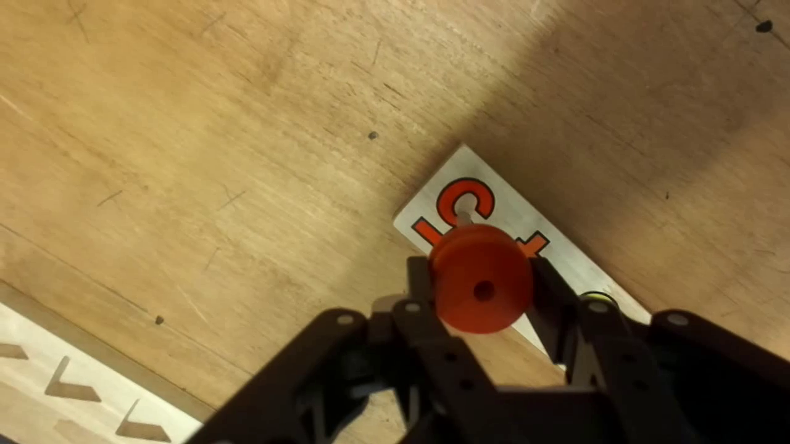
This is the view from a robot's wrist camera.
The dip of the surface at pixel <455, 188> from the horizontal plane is 3°.
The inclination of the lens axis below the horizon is 71°.
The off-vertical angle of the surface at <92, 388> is 88°.
